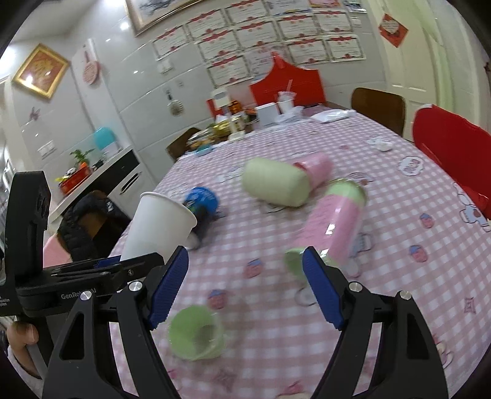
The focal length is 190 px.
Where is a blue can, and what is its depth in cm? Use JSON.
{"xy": [202, 195], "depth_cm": 34.4}
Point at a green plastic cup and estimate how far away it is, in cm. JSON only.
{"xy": [196, 334], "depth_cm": 18.7}
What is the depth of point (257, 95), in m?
0.952
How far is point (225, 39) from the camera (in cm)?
88.9
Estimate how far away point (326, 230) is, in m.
0.177
